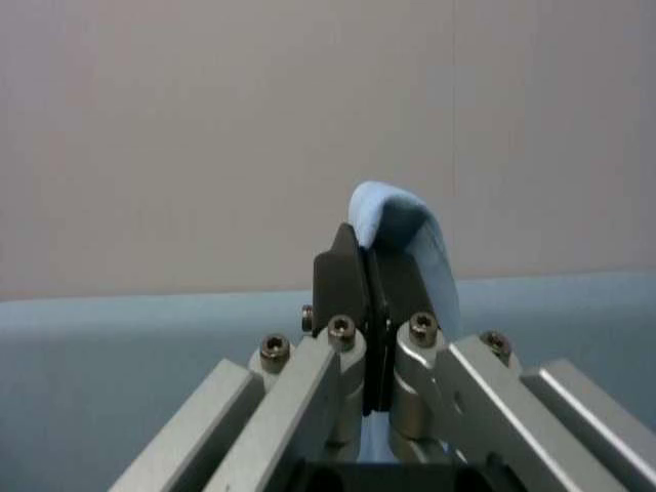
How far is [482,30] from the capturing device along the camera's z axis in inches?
25.23

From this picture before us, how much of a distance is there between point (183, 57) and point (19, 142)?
1.456ft

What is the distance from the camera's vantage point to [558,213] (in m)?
0.684

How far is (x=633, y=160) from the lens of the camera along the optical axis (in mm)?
647

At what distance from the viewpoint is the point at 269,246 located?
75.4cm

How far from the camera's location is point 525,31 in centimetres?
63.6

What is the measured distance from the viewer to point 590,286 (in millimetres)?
655

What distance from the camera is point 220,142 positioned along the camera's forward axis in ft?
2.376

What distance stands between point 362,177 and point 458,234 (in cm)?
22.6

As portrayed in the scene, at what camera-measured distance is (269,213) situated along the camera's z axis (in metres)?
0.740

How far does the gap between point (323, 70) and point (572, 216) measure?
56.3cm

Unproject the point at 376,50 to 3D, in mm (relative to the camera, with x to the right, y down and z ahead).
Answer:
(102, -295, 660)

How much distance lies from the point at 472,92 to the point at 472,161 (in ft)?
0.332

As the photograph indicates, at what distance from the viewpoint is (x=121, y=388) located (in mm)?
747

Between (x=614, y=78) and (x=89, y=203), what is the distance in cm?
114.2

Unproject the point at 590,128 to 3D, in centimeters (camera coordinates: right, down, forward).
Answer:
(52.5, -17.7, 65.0)

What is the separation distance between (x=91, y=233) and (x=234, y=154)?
0.399m

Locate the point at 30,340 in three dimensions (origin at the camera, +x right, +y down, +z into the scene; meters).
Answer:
(-0.680, 0.161, 0.757)
